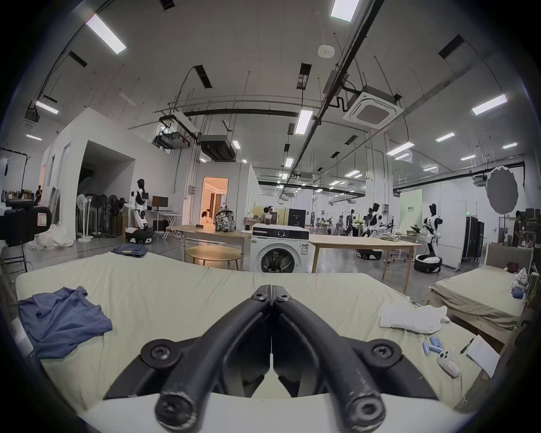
Q: Give me the depth of point (212,229). Measure in m.
A: 1.9 m, roughly.
Q: Give me the depth of point (253,222). Measure in m.
A: 6.5 m, roughly.
Q: Give me the depth of point (305,195). Measure in m.
A: 8.3 m, roughly.
